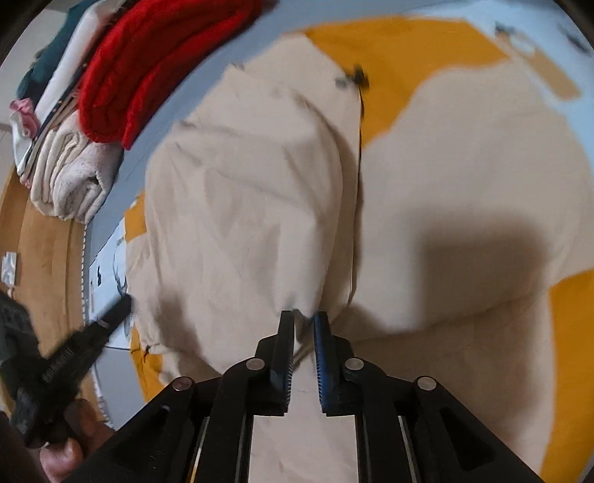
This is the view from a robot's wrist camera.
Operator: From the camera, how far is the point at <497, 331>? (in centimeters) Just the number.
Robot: 9.3
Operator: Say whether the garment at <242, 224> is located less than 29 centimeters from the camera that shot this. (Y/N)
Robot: Y
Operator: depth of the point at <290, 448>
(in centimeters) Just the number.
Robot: 14.0
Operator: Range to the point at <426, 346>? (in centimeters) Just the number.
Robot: 11.4
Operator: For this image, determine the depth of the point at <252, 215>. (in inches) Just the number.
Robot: 6.7
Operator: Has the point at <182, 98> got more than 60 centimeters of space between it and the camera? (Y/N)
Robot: N
